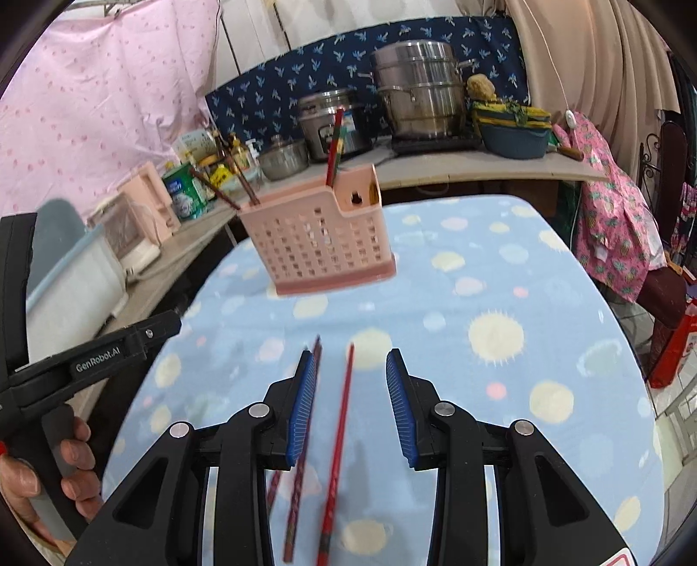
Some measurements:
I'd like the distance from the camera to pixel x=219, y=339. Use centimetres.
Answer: It's 36.7 centimetres away.
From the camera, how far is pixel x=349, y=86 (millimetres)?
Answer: The camera is 882 millimetres from pixel x=349, y=86.
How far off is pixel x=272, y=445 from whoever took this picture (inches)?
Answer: The camera is 2.6 inches from pixel x=272, y=445.
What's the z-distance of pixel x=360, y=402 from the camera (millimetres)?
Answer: Roughly 242 millimetres.
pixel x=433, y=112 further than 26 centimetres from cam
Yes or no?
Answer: yes
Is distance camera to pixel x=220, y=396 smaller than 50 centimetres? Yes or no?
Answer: yes
